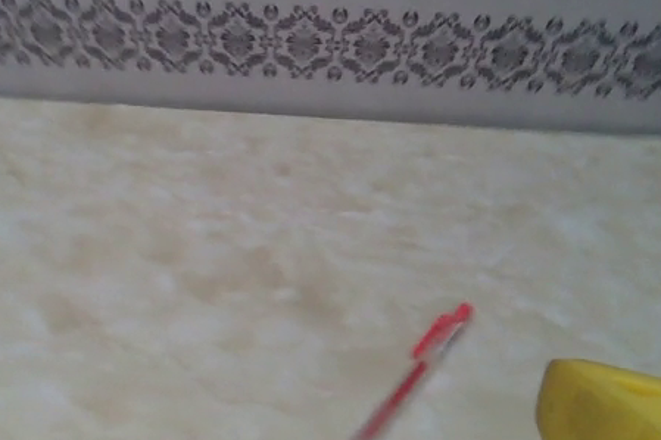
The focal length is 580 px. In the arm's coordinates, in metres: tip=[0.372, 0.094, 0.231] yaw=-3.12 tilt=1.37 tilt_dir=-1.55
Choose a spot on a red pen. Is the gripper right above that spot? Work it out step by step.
Red pen: at (402, 392)
Where the gripper would land: below the picture
Gap right in the picture ≈ 0.080 m
Gap up in the picture ≈ 0.131 m
Picture right, in the arm's axes = (cos(yaw), sin(yaw)) = (cos(-3.12), sin(-3.12)) = (-1.000, -0.022)
Picture up, in the arm's axes = (-sin(yaw), cos(yaw)) = (0.022, -1.000)
Move = gap right * picture right + gap up * picture up = 0.080 * (-1.000, -0.022) + 0.131 * (0.022, -1.000) = (-0.077, -0.133) m
Target = tip + move = (0.372, 0.094) + (-0.077, -0.133) = (0.295, -0.039) m
Distance to move = sqrt((-0.077)^2 + (-0.133)^2) = 0.154 m
Lined up (within 0.02 m)? 0.154 >= 0.02, so no
